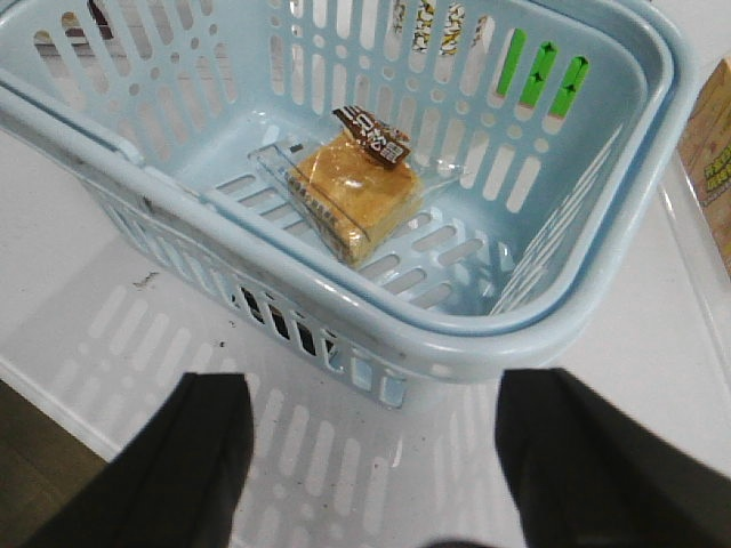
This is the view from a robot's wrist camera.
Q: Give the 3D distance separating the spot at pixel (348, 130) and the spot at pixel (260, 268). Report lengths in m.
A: approximately 0.214 metres
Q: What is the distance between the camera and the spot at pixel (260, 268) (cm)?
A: approximately 19.7 centimetres
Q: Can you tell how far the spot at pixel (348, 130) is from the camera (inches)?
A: approximately 15.3 inches
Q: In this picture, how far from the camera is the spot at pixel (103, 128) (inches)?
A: approximately 8.9 inches
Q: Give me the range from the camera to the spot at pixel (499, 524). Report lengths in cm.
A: approximately 32.7 centimetres
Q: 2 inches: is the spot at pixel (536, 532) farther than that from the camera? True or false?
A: true
